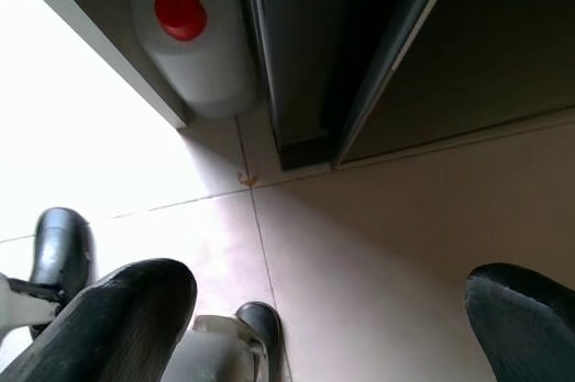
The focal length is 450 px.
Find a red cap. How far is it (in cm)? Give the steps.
Position in the image: (181, 15)
Endpoints: (159, 23), (199, 2)
Apparent span = sqrt((199 - 159)^2 + (23 - 2)^2) = 45 px
True span: about 4.2 cm
Distance from the camera = focal length * true span / apparent span = 450 * 4.2 / 45 = 42.0 cm
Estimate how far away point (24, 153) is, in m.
0.641
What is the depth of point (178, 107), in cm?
56.5
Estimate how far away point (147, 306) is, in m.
0.078
